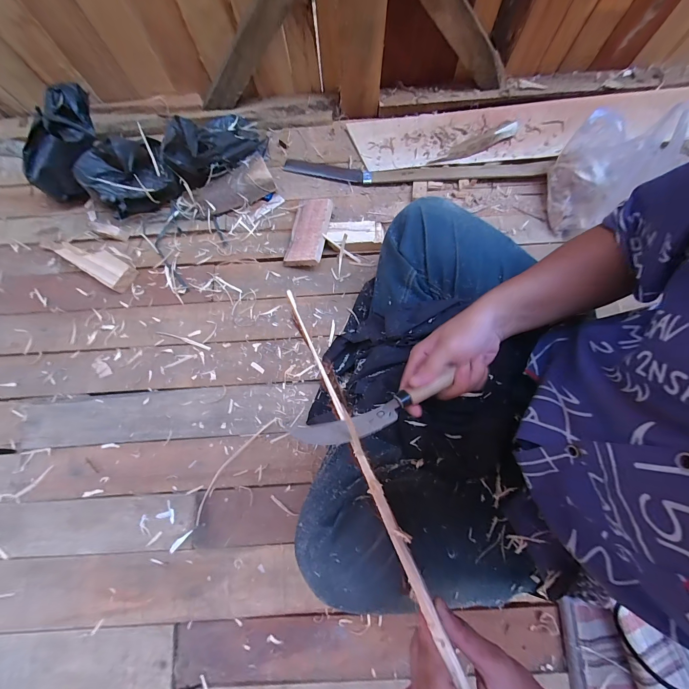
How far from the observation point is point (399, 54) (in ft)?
2.088

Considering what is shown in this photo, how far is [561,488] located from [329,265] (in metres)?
0.526

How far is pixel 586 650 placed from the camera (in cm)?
47.4

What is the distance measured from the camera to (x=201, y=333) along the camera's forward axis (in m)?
0.621

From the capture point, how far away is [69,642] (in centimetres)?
50.3

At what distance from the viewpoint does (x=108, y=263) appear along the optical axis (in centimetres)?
63.0

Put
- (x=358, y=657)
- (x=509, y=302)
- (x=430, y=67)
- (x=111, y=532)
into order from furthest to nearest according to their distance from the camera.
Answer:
(x=430, y=67)
(x=111, y=532)
(x=358, y=657)
(x=509, y=302)

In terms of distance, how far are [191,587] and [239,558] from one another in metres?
0.091

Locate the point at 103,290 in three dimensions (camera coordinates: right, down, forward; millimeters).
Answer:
(-512, -115, 651)

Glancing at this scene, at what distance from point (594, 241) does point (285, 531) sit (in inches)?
23.94

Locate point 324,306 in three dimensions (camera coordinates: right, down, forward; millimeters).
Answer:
(-41, -77, 625)

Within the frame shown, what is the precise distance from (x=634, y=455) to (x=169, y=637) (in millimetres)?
699

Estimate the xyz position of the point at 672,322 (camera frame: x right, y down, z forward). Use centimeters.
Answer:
(25.1, -1.7, 23.4)

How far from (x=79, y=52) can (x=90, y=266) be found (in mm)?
427

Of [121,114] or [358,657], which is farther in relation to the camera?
[121,114]

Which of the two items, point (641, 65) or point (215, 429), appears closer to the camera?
point (215, 429)

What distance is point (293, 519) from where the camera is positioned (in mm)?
532

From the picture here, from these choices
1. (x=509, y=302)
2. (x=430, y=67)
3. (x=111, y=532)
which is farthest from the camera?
(x=430, y=67)

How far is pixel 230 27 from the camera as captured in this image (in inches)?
23.66

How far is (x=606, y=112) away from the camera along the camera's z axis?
0.533 m

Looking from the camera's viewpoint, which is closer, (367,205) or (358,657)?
(358,657)

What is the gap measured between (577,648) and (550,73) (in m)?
1.112

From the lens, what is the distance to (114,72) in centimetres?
65.6
